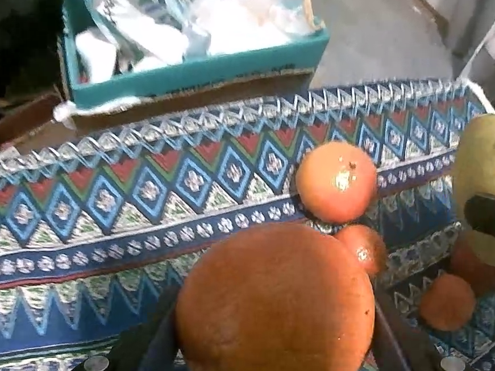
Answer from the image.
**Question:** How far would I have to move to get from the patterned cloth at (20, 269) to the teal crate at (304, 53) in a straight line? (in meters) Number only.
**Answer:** 0.421

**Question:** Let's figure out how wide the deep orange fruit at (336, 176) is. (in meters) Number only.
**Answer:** 0.063

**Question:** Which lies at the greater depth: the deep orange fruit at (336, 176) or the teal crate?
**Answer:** teal crate

